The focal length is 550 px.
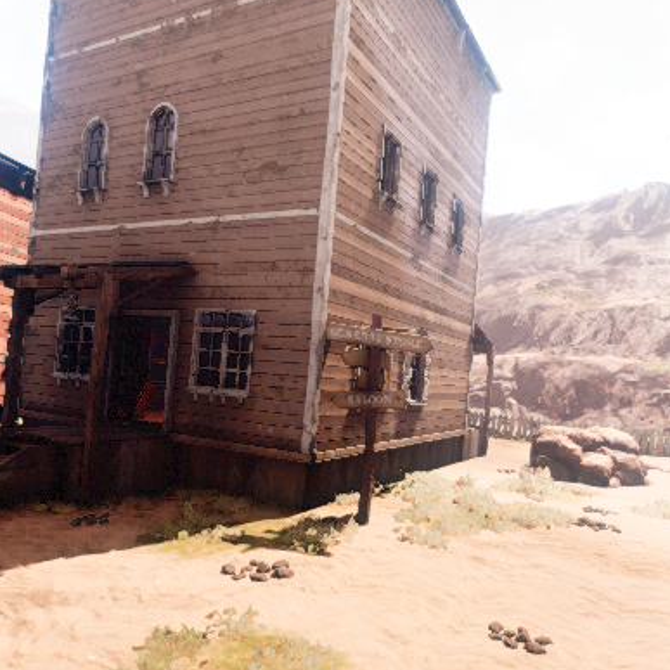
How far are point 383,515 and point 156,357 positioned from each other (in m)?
9.71

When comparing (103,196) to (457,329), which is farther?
(457,329)

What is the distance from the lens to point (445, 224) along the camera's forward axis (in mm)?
13785

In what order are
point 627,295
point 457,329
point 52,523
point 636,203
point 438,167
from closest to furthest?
1. point 52,523
2. point 438,167
3. point 457,329
4. point 627,295
5. point 636,203

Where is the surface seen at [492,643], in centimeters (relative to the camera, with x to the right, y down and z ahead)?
(151, 294, 500)

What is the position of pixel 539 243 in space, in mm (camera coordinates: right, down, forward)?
(18049, -7982, 47650)

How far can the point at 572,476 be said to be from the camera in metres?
13.3

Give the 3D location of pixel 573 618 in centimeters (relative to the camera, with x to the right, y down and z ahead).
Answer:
(257, 305, 557)

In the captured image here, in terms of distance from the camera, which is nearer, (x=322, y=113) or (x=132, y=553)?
(x=132, y=553)

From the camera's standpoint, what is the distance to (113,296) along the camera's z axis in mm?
9274

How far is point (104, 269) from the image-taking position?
30.5 feet

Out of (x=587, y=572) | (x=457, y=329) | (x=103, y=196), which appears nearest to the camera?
(x=587, y=572)

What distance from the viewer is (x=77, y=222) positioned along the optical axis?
12.7 m

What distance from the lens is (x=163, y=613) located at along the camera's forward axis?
17.4ft

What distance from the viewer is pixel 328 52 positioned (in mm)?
9597

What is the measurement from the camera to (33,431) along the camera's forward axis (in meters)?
9.76

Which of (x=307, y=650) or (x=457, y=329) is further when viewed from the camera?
(x=457, y=329)

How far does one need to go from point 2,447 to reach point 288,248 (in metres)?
5.72

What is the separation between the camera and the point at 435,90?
12.9 metres

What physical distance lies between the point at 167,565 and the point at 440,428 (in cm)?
885

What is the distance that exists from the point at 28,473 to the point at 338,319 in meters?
5.32

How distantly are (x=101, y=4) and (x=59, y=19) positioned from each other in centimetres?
143

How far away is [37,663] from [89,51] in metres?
12.6
